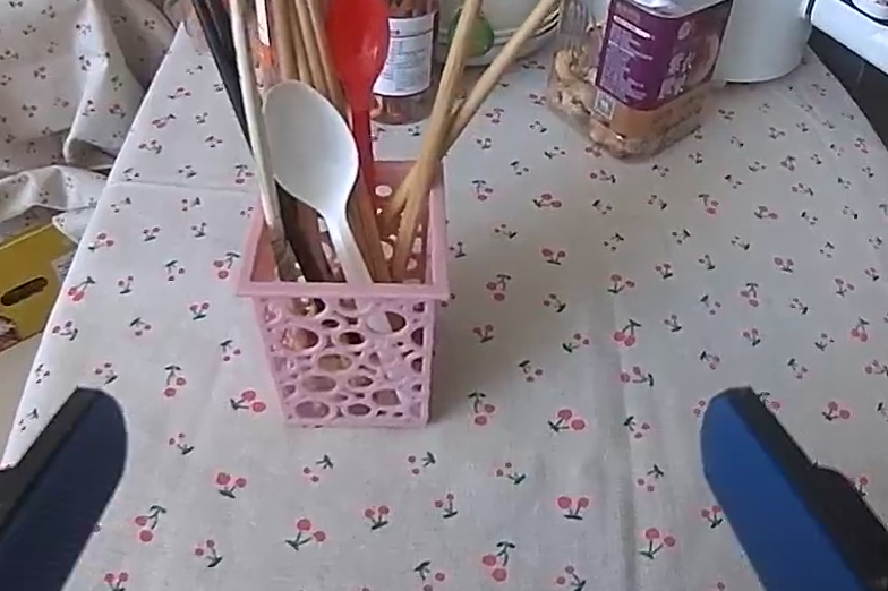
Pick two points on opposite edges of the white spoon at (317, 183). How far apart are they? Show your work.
True span: about 2.9 cm
Endpoints: (285, 189), (356, 177)
Span in the image = sqrt((356 - 285)^2 + (189 - 177)^2) = 72 px
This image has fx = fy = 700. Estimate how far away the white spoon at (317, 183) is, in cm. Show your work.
Depth = focal length * true span / span in the image = 700 * 2.9 / 72 = 28.2 cm
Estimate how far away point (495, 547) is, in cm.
26.5
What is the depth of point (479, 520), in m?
0.28
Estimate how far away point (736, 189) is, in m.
0.44
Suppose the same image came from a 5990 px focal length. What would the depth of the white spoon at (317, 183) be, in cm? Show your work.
Depth = focal length * true span / span in the image = 5990 * 2.9 / 72 = 241.3 cm
